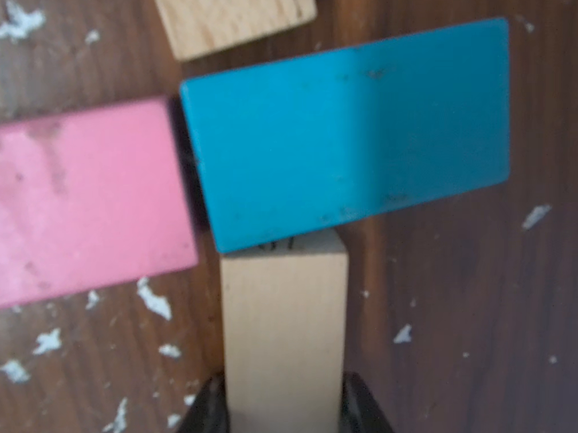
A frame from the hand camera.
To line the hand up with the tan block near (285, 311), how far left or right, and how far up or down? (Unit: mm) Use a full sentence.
The sideways and vertical offset from the gripper's axis to the tan block near (285, 311) is 3 millimeters to the right and 36 millimeters up.
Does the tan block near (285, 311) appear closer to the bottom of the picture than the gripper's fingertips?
No.
